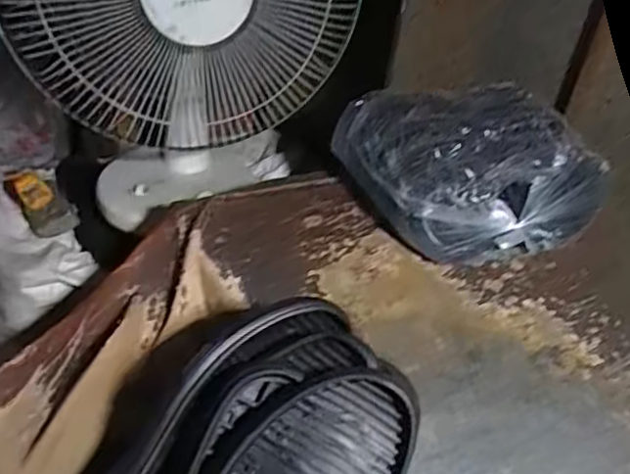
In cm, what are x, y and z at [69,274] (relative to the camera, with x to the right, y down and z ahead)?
(-31.3, 4.8, 80.3)

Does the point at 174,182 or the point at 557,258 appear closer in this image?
the point at 557,258

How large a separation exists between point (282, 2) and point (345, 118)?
0.494 feet

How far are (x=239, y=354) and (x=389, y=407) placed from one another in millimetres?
118

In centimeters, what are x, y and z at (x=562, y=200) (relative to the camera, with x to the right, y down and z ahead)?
(28.5, -4.2, 72.5)

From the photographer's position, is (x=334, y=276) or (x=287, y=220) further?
(x=287, y=220)

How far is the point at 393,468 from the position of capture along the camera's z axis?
414 millimetres

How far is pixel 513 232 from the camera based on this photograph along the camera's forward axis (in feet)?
2.248

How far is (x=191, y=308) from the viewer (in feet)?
1.975

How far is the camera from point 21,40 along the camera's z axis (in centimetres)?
73.3

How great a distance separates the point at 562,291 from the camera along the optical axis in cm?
67.0

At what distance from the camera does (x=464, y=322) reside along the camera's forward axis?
0.611 m

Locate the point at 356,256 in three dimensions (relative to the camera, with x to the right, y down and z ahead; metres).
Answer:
(0.045, 0.021, 0.679)

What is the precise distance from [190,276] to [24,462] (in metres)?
0.221

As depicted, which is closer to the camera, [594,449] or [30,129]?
[594,449]

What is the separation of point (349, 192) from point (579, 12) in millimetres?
401

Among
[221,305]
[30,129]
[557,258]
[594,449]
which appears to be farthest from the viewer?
[30,129]

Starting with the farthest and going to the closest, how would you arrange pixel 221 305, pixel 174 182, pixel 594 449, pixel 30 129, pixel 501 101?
pixel 30 129 → pixel 174 182 → pixel 501 101 → pixel 221 305 → pixel 594 449

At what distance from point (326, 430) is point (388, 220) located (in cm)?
32.7

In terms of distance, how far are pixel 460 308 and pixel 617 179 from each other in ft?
1.124

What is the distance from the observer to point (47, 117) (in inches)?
60.23

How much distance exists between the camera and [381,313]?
60.9 cm

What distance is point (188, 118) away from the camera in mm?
770
